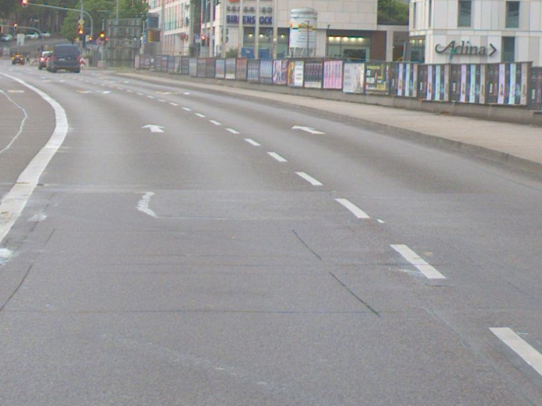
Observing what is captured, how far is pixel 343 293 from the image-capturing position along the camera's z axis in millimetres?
15390

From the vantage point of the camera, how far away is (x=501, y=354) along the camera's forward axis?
12385mm

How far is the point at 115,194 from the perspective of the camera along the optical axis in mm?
25096

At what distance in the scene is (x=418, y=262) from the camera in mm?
17611
